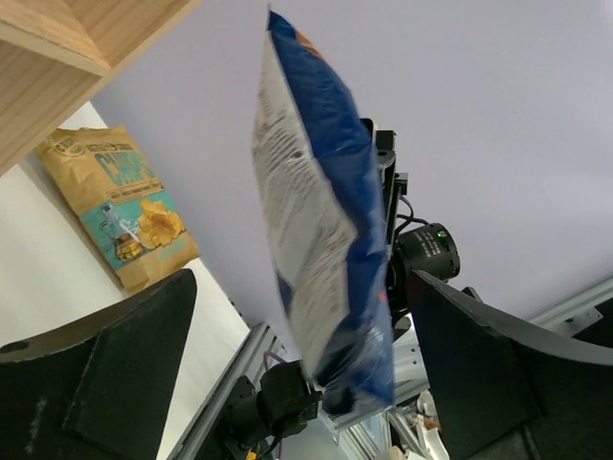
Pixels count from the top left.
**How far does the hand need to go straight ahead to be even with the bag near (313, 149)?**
2.7 cm

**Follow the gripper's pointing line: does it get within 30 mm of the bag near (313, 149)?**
nope

